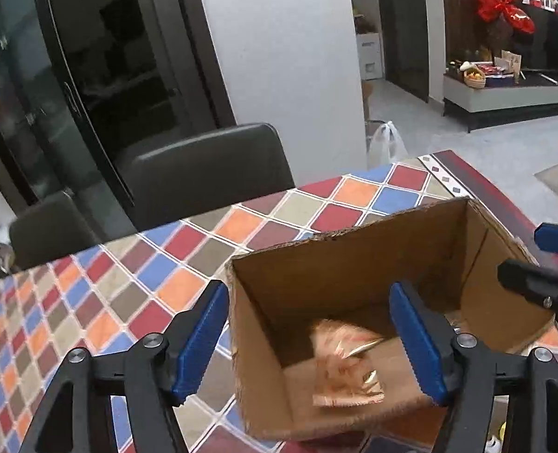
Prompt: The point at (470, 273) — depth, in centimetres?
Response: 25.0

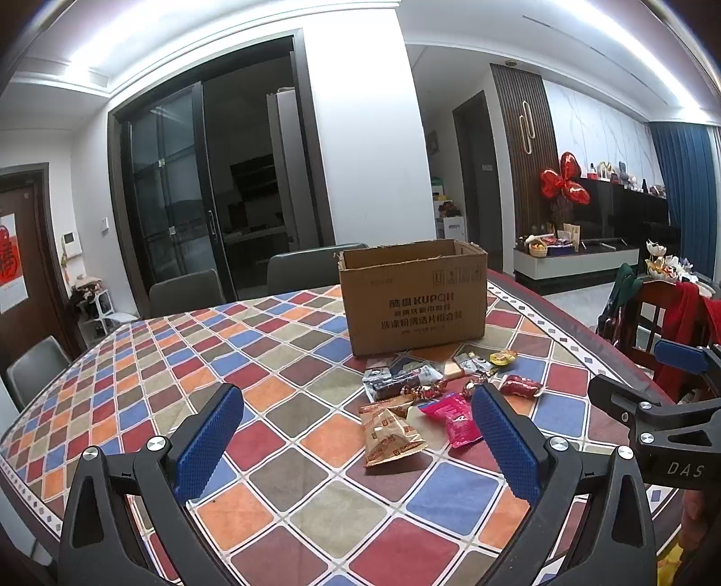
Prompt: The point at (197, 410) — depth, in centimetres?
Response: 36.4

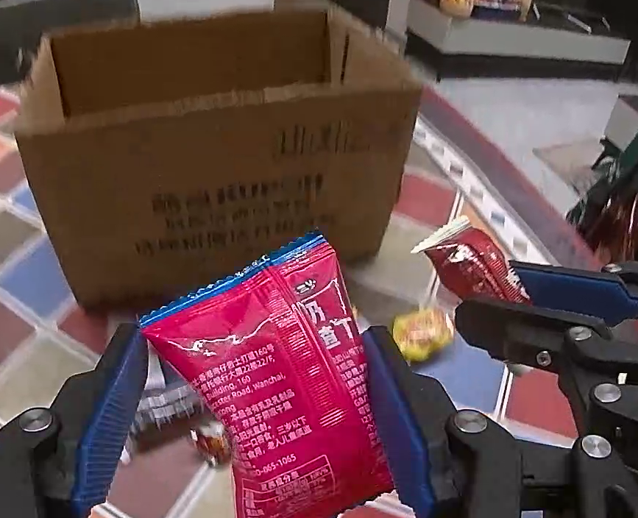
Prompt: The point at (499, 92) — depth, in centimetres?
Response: 227.6

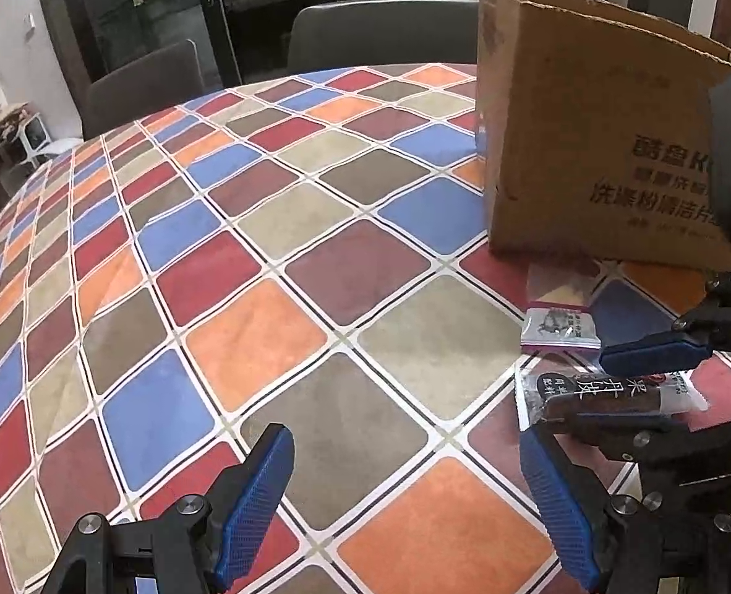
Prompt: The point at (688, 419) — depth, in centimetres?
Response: 13.6

